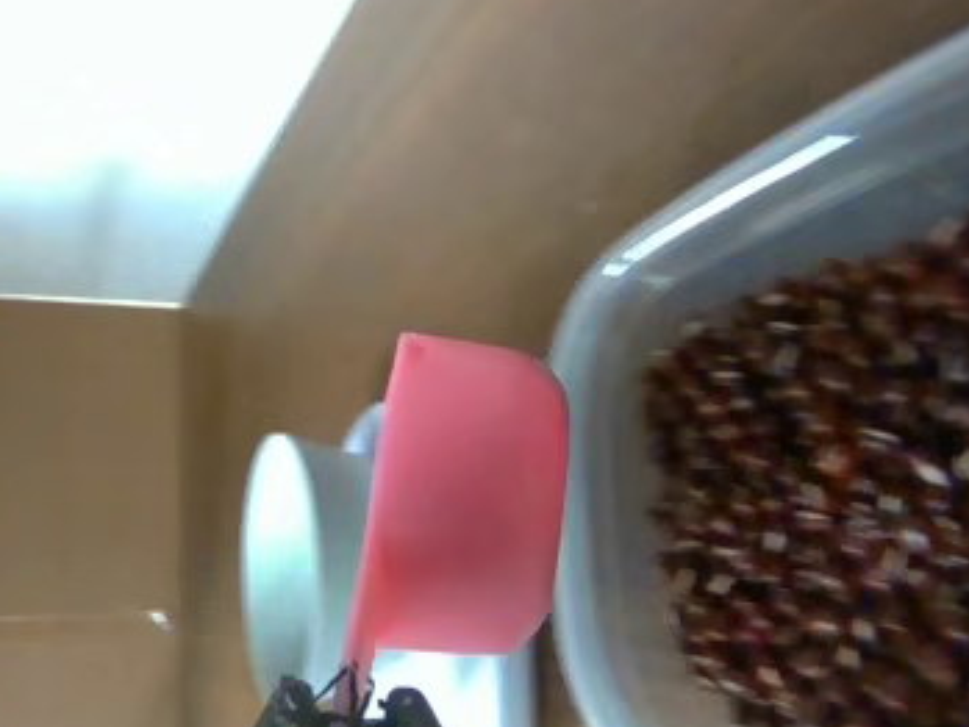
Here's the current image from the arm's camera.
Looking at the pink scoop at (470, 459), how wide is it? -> 2.4 cm
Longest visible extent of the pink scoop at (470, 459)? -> 4.0 cm
